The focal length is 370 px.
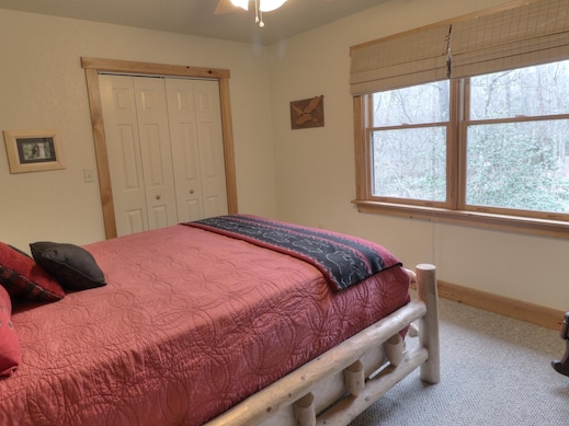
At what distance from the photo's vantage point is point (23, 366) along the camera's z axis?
1011 millimetres

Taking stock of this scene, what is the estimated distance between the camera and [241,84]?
3.99 m

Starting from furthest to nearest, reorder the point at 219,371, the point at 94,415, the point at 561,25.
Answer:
the point at 561,25
the point at 219,371
the point at 94,415

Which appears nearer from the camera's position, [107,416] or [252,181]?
[107,416]

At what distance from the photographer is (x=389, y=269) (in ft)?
6.18

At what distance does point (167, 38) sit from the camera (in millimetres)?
3397

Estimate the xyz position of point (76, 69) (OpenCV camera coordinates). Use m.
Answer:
(-1.72, -1.19, 2.96)

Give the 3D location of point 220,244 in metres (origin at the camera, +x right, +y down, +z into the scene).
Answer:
(-0.36, 0.18, 2.08)

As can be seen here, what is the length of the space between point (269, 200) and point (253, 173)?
1.32 ft

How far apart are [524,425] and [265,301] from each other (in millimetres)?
1367

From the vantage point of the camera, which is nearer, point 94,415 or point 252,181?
point 94,415

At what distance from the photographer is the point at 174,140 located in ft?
11.8

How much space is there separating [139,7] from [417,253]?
3012mm

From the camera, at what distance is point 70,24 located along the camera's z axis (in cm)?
289

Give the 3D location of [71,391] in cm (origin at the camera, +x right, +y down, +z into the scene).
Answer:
(-57, 48, 99)

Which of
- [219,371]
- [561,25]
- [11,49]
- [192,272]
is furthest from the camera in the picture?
[11,49]

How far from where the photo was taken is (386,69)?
3.07m

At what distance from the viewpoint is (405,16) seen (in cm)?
295

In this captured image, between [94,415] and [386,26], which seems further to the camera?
[386,26]

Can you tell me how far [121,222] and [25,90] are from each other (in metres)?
1.29

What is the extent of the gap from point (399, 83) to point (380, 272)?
1.83 m

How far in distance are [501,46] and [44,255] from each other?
2.87m

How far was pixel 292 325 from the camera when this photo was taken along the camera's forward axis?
1.44 m
